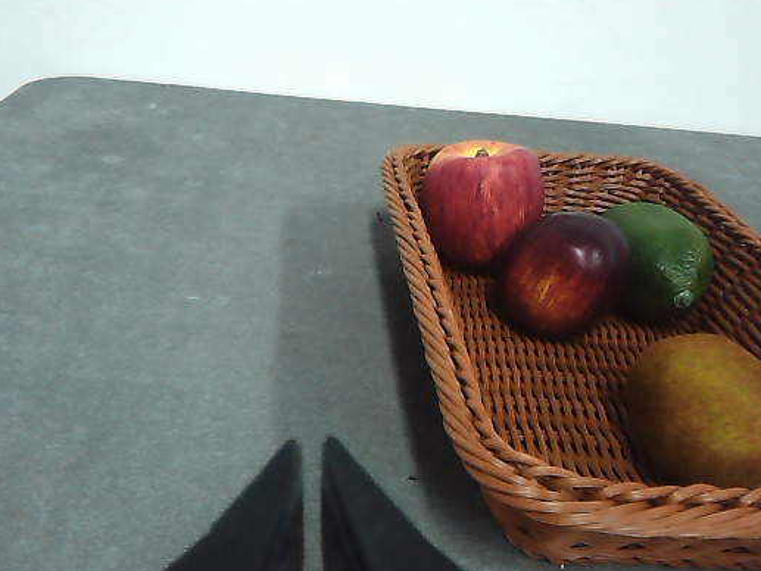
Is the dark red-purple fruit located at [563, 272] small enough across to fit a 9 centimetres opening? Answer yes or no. Yes
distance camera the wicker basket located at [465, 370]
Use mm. The depth is 235 millimetres.
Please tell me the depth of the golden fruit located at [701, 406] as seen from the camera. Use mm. Looks like 249 millimetres.
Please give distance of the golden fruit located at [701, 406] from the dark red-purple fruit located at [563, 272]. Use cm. Straight line: 9.1 centimetres.
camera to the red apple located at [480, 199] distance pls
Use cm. It's roughly 36.2 centimetres from the lens.
